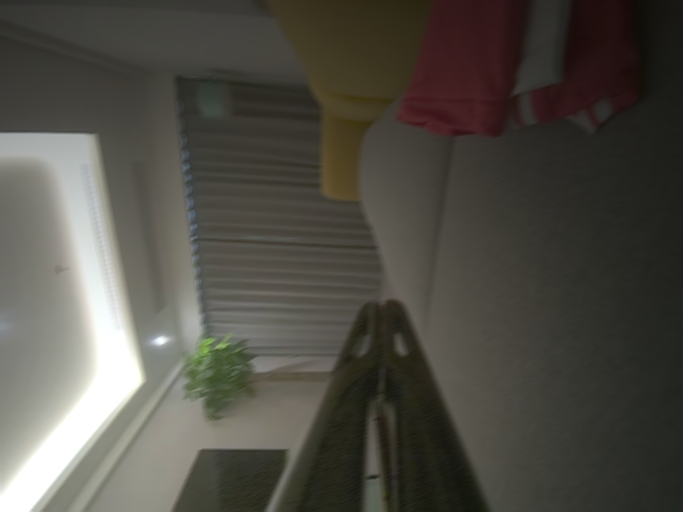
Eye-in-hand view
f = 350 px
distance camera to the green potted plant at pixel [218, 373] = 348 cm.
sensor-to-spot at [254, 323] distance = 424 cm.
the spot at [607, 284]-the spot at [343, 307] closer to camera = The spot at [607, 284].
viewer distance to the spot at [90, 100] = 283 cm.
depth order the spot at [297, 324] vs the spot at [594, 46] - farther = The spot at [297, 324].
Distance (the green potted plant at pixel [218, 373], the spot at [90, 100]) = 249 cm.
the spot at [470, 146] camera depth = 32 cm.
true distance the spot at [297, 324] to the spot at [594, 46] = 426 cm.
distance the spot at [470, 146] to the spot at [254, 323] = 419 cm.
